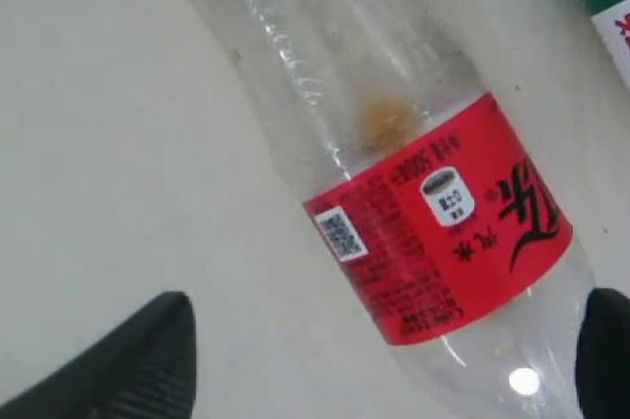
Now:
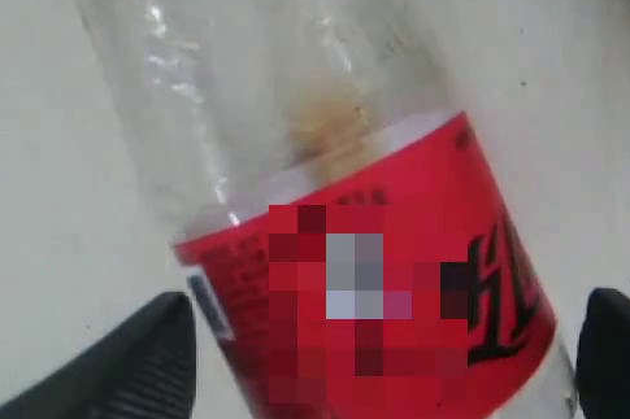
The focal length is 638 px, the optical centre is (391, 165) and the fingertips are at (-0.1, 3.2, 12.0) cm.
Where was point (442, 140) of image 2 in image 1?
[481, 107]
